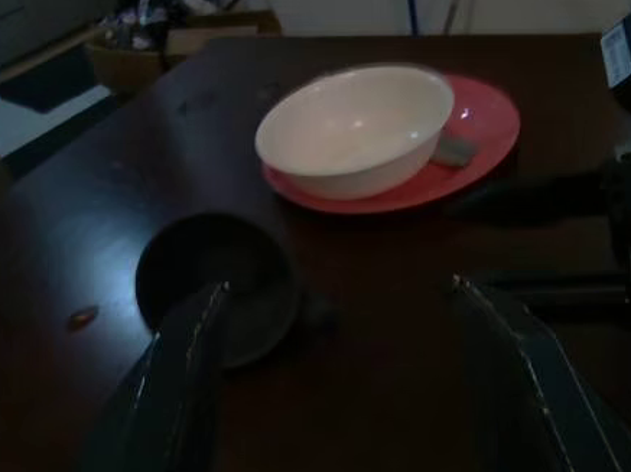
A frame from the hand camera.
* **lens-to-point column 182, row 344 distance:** 85 mm
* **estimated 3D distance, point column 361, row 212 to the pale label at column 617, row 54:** 218 mm
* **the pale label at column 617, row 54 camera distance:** 224 mm
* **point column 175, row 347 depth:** 85 mm
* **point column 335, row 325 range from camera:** 350 mm
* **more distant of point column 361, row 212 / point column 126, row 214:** point column 126, row 214
